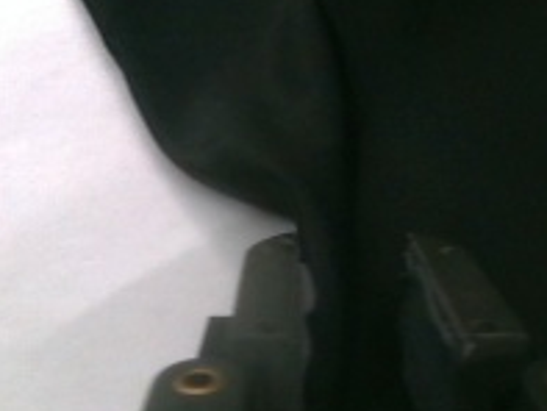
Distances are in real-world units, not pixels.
**Question:** Can you measure pixel (x=331, y=379) to pixel (x=351, y=70)?
**Answer:** 60mm.

**Question:** how far is it pixel (x=176, y=226) to pixel (x=223, y=168)
**Answer:** 21mm.

**Question:** Next: pixel (x=65, y=342) or pixel (x=215, y=409), which is closer to the camera?
**Answer:** Pixel (x=215, y=409).

**Question:** Work out how far pixel (x=176, y=226) is from the camera's viewpoint.
**Answer:** 119mm.

